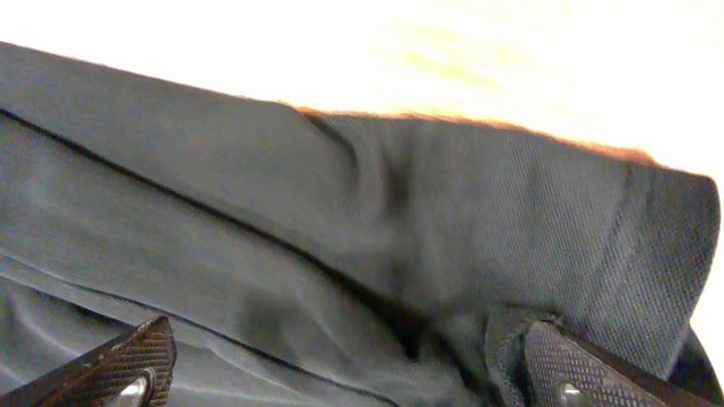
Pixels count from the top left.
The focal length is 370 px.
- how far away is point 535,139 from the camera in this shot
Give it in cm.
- About 10.8 cm
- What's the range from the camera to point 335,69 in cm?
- About 11.4 cm
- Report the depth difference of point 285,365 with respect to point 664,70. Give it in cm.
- About 3.5 cm
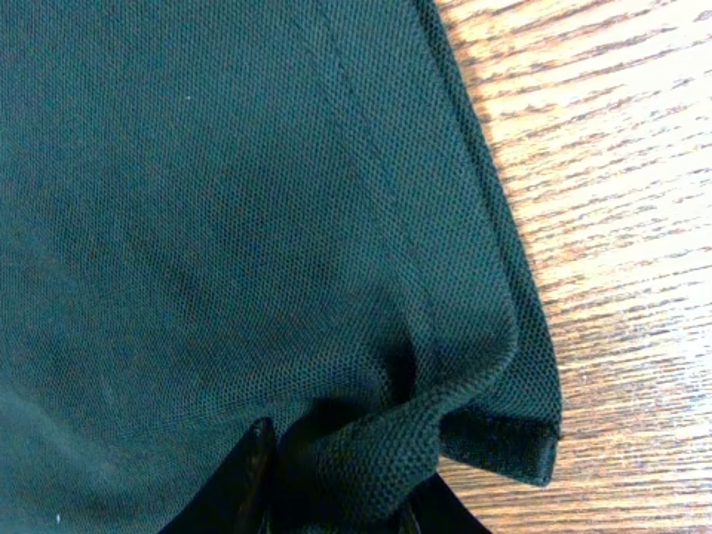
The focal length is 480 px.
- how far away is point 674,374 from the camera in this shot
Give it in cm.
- About 8.7 cm
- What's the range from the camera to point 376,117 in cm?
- About 8.5 cm
